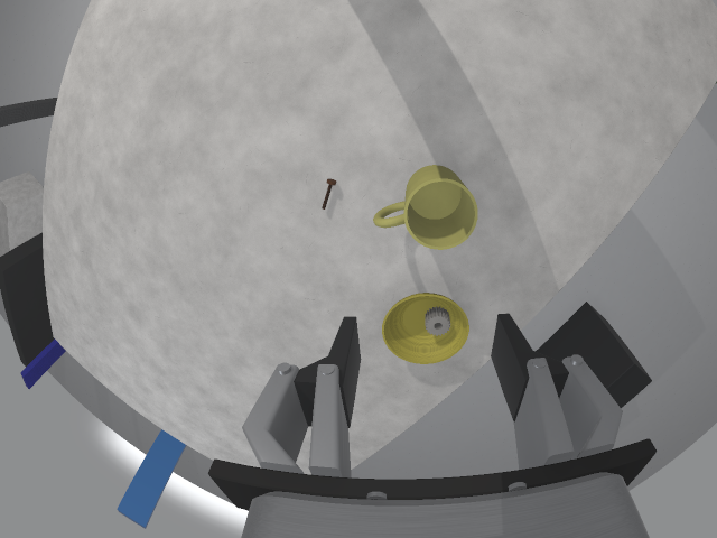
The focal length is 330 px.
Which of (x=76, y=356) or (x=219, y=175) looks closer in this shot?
(x=219, y=175)

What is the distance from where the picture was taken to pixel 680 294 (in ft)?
4.126

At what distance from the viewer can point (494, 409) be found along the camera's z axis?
180.5 centimetres

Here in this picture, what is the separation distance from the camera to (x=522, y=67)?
0.295 m

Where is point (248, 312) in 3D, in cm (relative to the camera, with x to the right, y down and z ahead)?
(-18.1, 6.9, 50.7)

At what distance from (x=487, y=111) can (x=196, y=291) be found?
512mm

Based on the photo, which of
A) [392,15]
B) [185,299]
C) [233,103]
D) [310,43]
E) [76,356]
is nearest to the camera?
[392,15]

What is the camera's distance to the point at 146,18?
319mm

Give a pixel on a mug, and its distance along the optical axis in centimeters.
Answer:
(434,209), 38.7 centimeters

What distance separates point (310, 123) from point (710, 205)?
210.3cm

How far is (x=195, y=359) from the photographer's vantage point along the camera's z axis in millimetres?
586

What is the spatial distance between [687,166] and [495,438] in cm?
212.8

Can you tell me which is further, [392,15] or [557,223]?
[557,223]

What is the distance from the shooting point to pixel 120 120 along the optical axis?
39.5 centimetres

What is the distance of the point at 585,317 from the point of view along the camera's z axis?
52.63 inches

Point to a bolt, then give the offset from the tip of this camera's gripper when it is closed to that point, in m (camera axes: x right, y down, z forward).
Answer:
(328, 192), offset (-0.067, -0.125, 0.259)

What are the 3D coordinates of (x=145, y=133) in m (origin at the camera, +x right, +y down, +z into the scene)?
(-0.337, -0.203, 0.401)

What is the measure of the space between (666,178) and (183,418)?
2.154 metres

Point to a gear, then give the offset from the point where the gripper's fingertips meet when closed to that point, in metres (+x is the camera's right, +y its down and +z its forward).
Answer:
[437,321], offset (0.077, 0.041, 0.291)

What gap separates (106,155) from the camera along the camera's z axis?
42.5 cm
